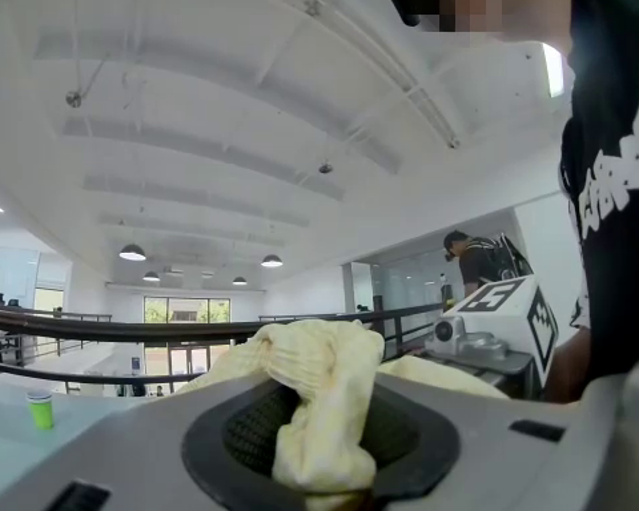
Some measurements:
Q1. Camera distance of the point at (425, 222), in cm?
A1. approx. 334.8 cm

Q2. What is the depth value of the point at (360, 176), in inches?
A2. approx. 165.2 in

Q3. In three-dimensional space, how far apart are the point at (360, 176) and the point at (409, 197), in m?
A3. approx. 1.185 m

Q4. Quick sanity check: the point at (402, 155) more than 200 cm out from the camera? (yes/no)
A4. yes

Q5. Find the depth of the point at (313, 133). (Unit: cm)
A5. approx. 304.1 cm

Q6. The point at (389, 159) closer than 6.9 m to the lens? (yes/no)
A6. yes

